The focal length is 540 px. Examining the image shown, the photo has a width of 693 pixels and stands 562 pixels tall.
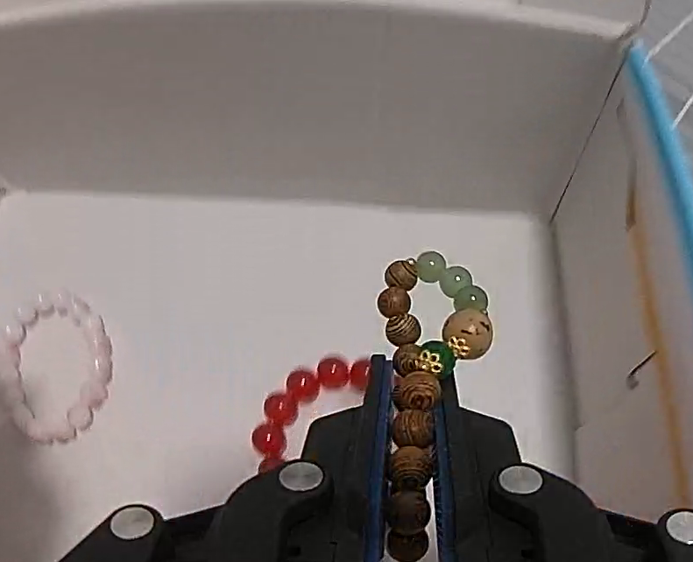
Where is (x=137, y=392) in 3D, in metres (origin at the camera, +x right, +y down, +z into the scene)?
(-0.096, 0.051, 0.231)

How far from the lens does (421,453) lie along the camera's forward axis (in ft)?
0.334

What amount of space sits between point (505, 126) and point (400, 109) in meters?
0.045

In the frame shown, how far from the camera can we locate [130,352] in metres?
0.241

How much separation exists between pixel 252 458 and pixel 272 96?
0.151 m

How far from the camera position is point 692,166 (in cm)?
29.5

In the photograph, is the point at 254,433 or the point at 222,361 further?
the point at 222,361

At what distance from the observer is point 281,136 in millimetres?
237

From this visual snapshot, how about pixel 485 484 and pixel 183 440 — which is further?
pixel 183 440

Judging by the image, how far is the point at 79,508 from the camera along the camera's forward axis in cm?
20.5

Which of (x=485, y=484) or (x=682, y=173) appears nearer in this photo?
(x=485, y=484)

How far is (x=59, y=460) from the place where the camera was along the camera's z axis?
0.706 ft

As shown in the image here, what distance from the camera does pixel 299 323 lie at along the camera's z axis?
246mm

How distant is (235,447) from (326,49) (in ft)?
0.542

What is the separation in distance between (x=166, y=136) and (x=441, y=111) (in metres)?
0.128

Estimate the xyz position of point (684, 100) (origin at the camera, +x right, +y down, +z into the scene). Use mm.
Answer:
(253, -135, 333)

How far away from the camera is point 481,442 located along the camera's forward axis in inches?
3.49
